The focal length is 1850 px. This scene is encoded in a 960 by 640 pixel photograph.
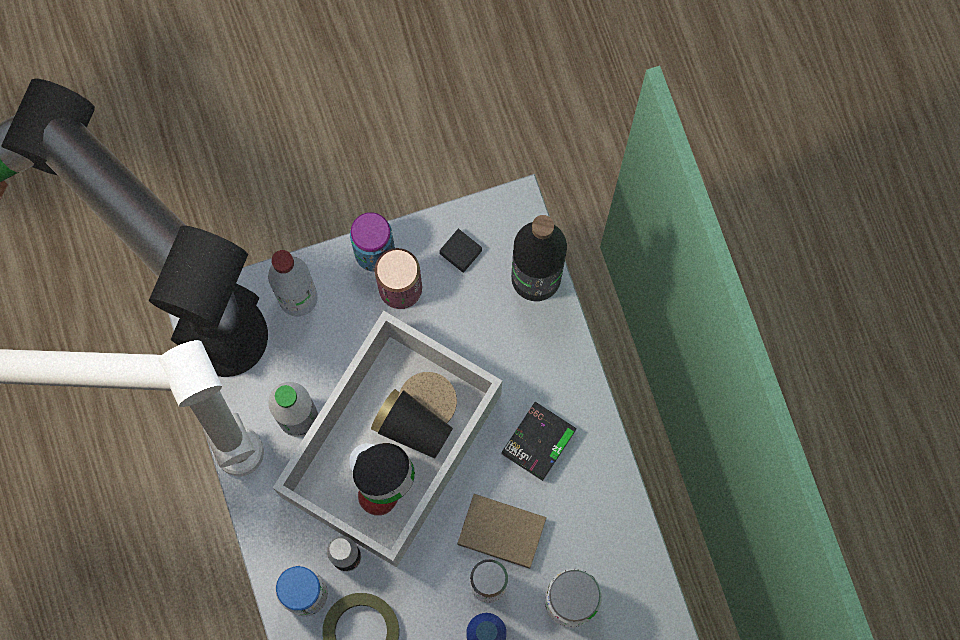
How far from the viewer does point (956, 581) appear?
339.1 centimetres

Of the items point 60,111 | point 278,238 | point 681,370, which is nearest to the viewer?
point 60,111

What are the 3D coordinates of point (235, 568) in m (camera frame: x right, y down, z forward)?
(-0.449, 0.456, 3.394)

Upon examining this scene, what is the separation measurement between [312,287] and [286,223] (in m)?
0.838

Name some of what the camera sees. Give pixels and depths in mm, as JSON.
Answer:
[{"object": "bottle", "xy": [292, 408], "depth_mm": 2599}, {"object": "block", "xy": [460, 250], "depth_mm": 2792}]

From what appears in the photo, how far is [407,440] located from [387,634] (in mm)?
288

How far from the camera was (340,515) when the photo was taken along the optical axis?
272.7 centimetres

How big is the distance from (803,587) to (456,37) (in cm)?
144.1

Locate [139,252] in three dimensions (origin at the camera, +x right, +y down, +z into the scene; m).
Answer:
(-0.443, -0.088, 2.407)

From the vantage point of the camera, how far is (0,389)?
3.463 meters

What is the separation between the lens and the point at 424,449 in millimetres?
2630

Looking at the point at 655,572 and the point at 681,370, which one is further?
the point at 681,370

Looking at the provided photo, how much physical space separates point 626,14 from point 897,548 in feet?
3.767

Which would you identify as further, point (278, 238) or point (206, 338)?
point (278, 238)

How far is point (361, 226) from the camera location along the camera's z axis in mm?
2689

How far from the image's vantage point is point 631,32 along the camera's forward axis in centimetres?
361.4

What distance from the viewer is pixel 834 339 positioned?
348.6 centimetres

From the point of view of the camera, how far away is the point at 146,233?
7.859 feet
